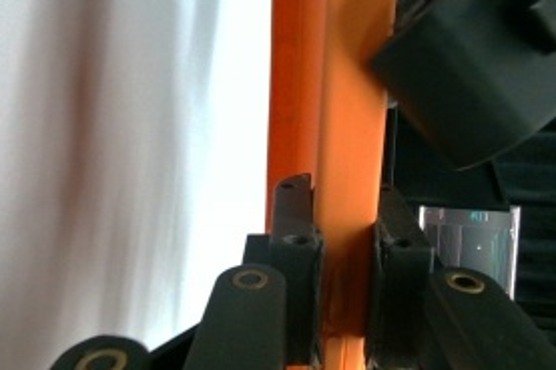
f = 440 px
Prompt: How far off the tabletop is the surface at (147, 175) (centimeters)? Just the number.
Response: 0.0

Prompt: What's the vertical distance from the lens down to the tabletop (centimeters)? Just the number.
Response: 9.2

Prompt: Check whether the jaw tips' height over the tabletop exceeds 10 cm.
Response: No

